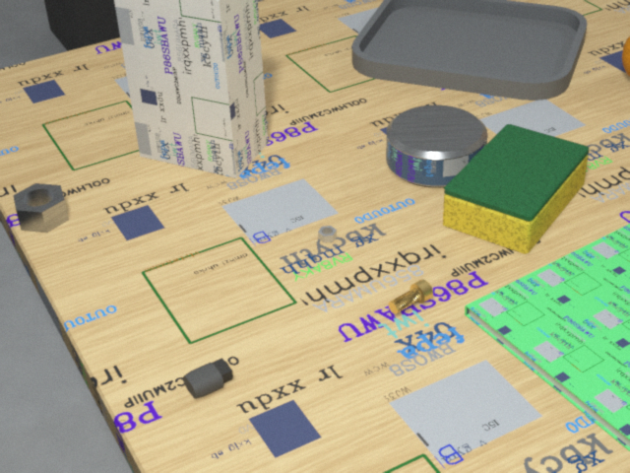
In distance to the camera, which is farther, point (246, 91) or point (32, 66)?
point (32, 66)

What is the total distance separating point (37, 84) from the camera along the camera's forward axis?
102.2 cm

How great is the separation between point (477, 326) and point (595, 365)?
86mm

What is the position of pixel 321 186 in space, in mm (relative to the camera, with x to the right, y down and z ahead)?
(5, -42, 858)

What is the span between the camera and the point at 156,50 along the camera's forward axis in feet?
2.716

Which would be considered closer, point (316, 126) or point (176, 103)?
point (176, 103)

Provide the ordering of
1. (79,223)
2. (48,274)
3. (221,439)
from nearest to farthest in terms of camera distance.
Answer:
(221,439), (48,274), (79,223)

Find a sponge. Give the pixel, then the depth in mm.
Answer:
(515, 187), 781 mm

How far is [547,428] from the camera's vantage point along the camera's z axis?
0.635 meters

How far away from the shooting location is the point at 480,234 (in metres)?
0.787

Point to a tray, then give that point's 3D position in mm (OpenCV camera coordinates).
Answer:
[472,46], at (162, -194, 1045)

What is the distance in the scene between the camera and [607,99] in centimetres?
95.7

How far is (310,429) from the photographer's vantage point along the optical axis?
0.642 m

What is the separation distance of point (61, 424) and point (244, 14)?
1060 mm

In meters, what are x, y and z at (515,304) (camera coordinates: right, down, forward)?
(0.140, 0.048, 0.714)

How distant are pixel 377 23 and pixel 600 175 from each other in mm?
329

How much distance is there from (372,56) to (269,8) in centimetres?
17.1

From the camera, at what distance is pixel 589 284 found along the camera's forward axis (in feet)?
2.393

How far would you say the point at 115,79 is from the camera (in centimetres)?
102.4
